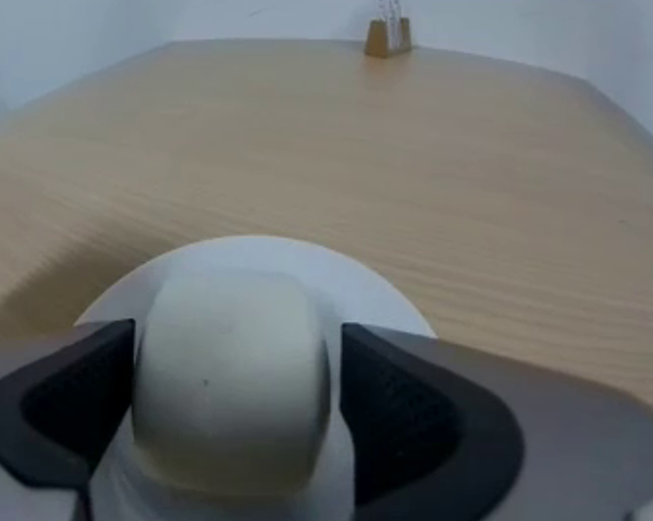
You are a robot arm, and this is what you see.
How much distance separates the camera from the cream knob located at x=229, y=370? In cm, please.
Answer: 7
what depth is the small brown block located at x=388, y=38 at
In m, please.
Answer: 0.38
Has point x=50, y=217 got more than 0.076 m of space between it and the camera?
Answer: yep
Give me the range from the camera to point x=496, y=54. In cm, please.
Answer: 45
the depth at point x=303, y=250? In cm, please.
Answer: 14
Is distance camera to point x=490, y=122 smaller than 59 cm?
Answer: yep
